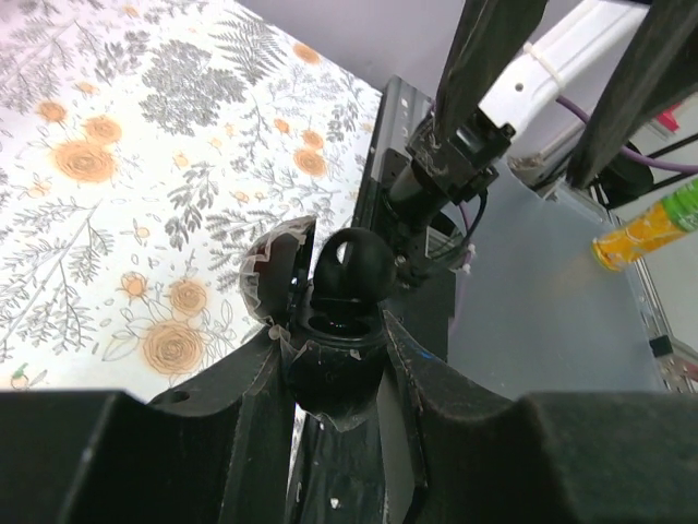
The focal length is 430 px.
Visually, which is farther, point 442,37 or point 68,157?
point 442,37

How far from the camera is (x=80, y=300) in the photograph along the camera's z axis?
286 millimetres

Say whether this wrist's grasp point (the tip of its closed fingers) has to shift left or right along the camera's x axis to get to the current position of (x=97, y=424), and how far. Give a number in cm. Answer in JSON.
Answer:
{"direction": "left", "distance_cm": 1.7}

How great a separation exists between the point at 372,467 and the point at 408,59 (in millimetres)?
692

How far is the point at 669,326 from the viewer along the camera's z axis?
27.48 inches

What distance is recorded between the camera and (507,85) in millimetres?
379

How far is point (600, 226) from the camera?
2.564 ft

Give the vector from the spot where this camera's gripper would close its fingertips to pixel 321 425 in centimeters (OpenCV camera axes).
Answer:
(-1.3, 10.3, 17.6)

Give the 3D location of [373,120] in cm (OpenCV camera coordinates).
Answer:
(4.6, -20.0, 58.9)

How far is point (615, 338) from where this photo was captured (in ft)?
1.980

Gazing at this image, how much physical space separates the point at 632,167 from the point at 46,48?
184.8cm

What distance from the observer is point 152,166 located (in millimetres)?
372

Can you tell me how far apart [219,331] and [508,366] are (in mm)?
314

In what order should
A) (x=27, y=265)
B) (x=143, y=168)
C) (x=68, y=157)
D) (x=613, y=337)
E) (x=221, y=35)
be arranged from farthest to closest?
(x=613, y=337), (x=221, y=35), (x=143, y=168), (x=68, y=157), (x=27, y=265)

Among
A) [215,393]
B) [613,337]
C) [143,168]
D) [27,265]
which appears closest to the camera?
[215,393]

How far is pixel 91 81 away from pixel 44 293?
0.220 metres

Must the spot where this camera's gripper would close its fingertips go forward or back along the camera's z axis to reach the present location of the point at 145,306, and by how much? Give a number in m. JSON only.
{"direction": "forward", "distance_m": 0.156}

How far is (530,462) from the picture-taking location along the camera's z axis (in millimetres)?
31

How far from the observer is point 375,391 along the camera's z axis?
0.080 m

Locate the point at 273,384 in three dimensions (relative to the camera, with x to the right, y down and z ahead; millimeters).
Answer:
(-13, 23, 83)

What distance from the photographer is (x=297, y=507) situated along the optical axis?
0.071 meters

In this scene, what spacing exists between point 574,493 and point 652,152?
219.1 cm

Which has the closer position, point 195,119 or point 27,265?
point 27,265

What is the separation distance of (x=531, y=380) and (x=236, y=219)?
0.358 metres

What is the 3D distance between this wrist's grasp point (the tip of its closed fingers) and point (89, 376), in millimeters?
202

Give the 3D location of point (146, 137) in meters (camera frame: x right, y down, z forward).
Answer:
(-0.176, -0.117, 0.385)

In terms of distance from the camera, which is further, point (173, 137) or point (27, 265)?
point (173, 137)
